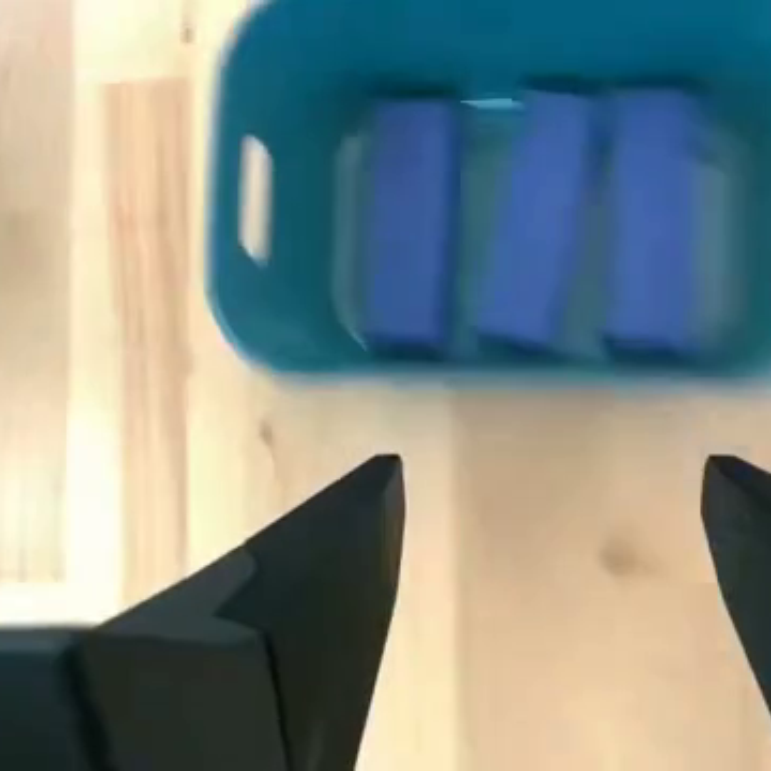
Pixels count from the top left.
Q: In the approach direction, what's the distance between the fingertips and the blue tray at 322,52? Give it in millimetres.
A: I'd say 116 millimetres.
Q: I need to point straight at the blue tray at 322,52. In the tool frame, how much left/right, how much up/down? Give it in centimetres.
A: It's 5.4 centimetres to the left and 7.4 centimetres up.
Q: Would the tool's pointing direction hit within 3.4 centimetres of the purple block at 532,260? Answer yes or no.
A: Yes.
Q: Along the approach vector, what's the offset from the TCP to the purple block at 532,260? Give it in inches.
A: Still 4.3 inches.
